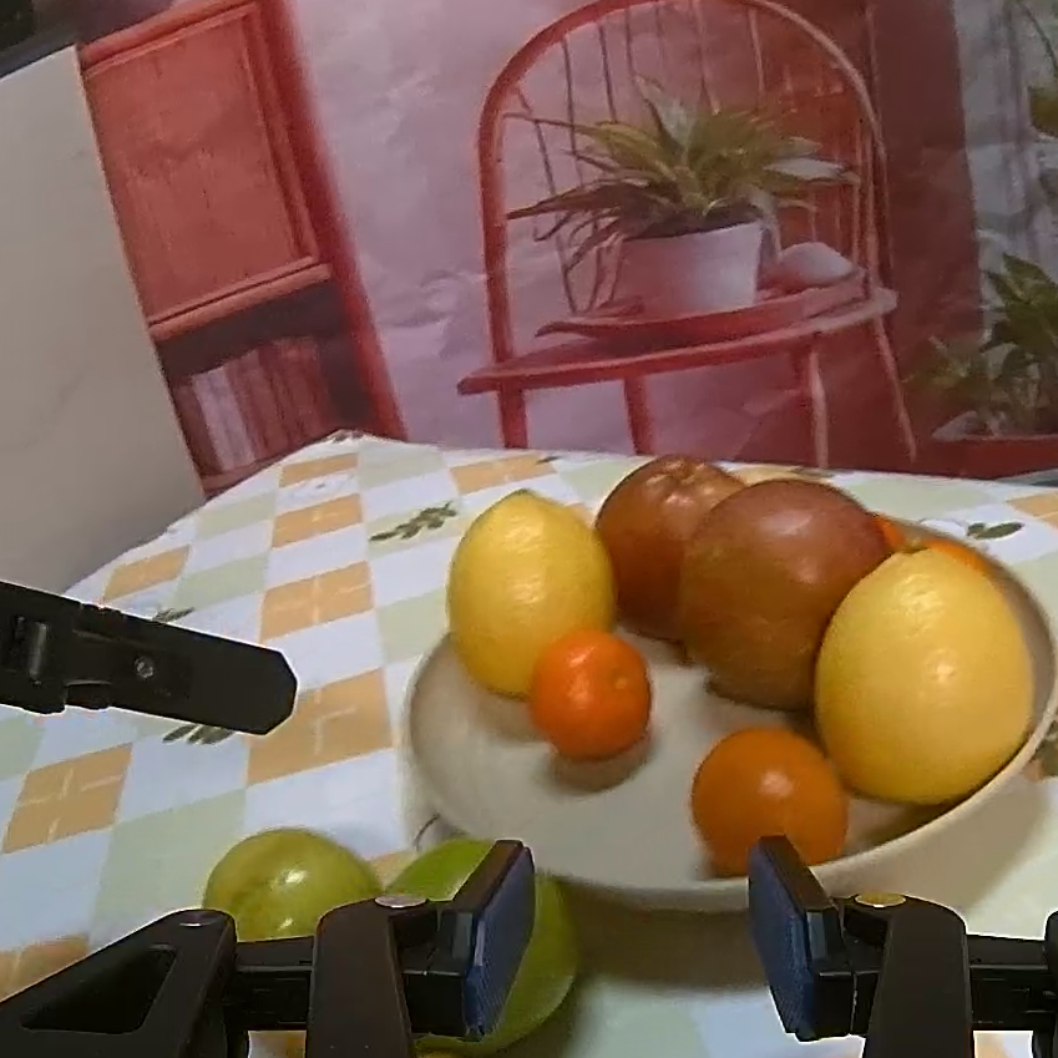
Before I pick it up, is the small orange fruit at x=591, y=683 wider than 7 centimeters?
No.
How far does the green fruit at x=279, y=880 lie from the point of view of this shot?
20.3 centimeters.
Measure the green fruit at x=279, y=880 to the small orange fruit at x=591, y=683, straight line.
10.4 centimeters.
I want to know how far the round beige plate is from the camera.
25.5 centimeters.
